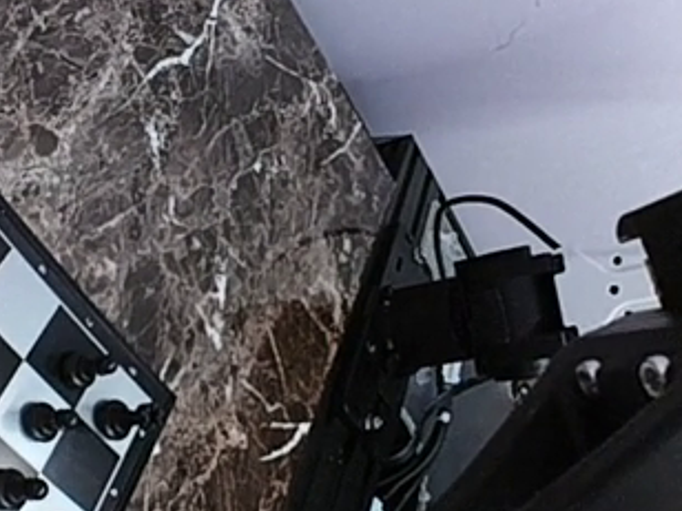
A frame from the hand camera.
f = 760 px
**When you look at this photo, can you tell me which of the two, the point at (114, 301) or the point at (373, 228), is positioned farther away from the camera that took it?**
The point at (373, 228).

**Where along the depth axis is the point at (370, 25), counting from the camera? Round it.**
65cm.

**How far apart, point to point, are the point at (439, 270) and the point at (9, 381)? Round it.**
47cm.

**please estimate depth for the point at (178, 153)
Round it.**
41cm.

**For this image, determine the depth of the point at (439, 270). Round it.**
69cm.

**Tell me the distance from the camera to the point at (9, 381). Round it.**
27cm.

